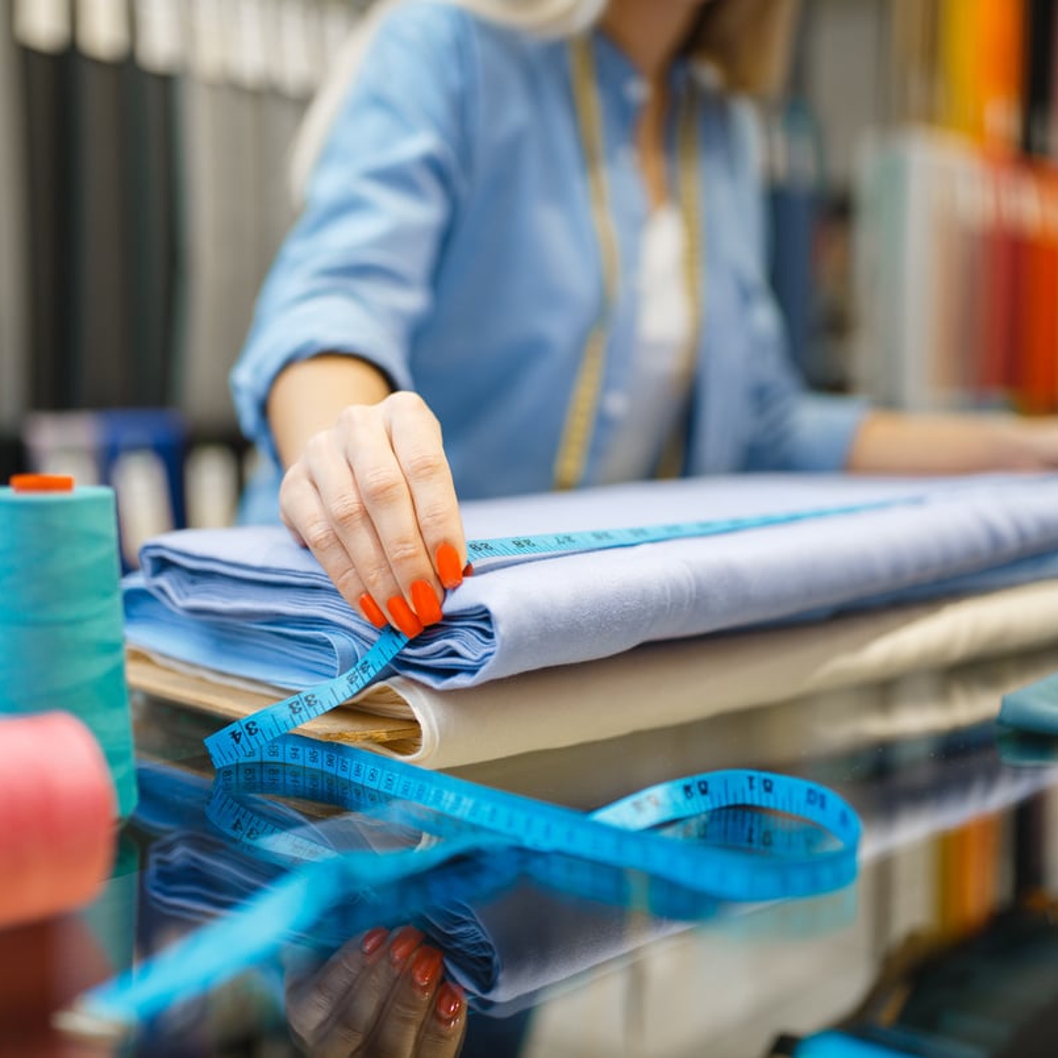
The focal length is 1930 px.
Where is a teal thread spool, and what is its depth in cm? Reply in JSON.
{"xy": [49, 612], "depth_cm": 83.4}
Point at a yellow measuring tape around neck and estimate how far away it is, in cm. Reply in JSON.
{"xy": [612, 258], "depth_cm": 140.5}
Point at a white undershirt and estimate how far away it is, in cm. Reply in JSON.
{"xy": [653, 357], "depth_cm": 146.2}
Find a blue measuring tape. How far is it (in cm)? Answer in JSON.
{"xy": [496, 815], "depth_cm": 83.7}
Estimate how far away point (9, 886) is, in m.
0.71
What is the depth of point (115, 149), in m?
2.00
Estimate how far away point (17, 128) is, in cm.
193.1
